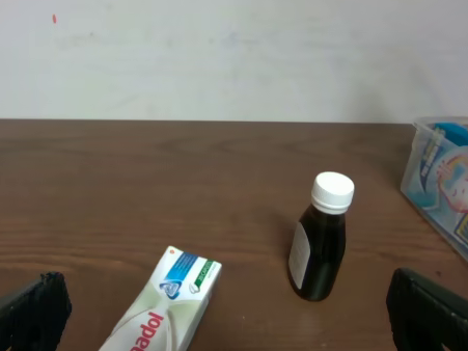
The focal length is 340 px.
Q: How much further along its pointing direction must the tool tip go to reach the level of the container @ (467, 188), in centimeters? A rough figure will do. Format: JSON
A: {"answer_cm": 22}
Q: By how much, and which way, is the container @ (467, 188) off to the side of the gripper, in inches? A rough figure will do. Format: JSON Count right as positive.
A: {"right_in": 10}
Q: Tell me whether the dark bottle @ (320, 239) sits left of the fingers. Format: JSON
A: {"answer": false}
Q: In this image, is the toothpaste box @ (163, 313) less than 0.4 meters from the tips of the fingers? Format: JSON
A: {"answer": true}
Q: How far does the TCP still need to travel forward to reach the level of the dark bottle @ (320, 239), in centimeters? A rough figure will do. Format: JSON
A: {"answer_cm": 14}
